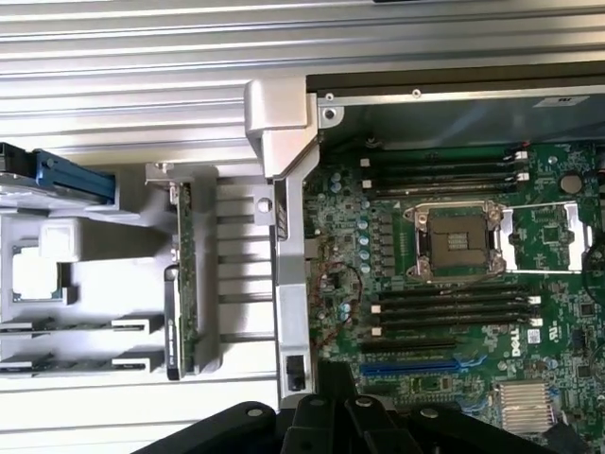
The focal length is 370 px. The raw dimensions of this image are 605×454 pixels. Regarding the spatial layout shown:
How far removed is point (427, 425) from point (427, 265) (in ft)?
0.890

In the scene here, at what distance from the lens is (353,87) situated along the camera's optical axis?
0.214 metres

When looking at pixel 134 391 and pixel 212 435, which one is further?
pixel 134 391

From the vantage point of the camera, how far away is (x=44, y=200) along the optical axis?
0.299m

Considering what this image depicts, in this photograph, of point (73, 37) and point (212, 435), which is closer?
point (212, 435)

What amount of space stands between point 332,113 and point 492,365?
293 mm

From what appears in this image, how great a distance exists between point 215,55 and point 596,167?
0.401 metres

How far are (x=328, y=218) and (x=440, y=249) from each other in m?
0.113

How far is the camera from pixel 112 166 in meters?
0.385

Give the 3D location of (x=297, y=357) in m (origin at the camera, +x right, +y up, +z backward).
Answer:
(-0.002, -0.070, -0.207)

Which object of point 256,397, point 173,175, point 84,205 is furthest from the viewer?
point 256,397

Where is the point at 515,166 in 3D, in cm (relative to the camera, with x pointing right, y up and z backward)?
(20.4, 6.1, -35.1)

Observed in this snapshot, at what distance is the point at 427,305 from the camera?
1.166ft

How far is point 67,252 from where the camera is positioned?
234 millimetres

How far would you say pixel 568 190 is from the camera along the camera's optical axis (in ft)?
1.170

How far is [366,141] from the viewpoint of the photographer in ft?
1.082

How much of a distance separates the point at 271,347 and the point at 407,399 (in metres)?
0.141

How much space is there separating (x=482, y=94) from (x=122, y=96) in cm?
34.8

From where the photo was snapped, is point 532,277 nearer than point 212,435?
No

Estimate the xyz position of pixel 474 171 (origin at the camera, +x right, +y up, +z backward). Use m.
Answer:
(0.168, 0.058, -0.361)

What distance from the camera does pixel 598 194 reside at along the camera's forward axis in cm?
36.1

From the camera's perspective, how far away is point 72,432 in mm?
372

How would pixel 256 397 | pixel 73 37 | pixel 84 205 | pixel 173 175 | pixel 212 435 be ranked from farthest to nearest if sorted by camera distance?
pixel 73 37 > pixel 256 397 > pixel 84 205 > pixel 173 175 > pixel 212 435
